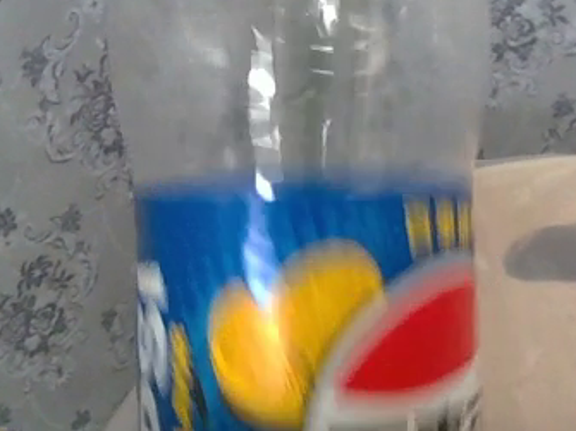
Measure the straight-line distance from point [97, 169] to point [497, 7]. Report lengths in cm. 18.0 cm.
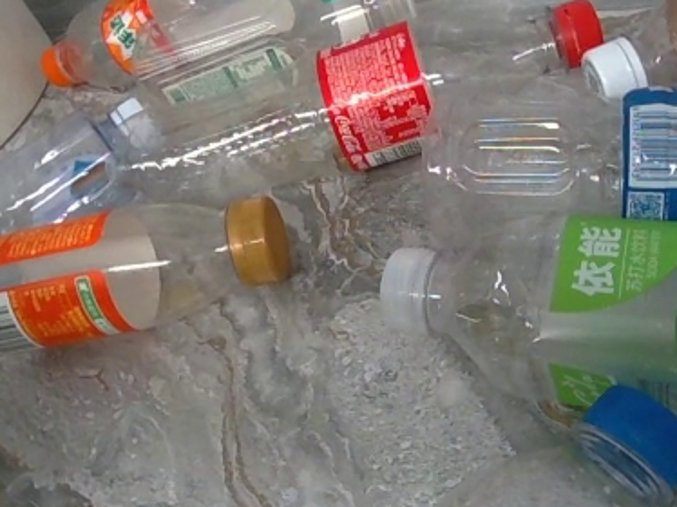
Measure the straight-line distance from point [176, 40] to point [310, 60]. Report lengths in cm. 9.0 cm.
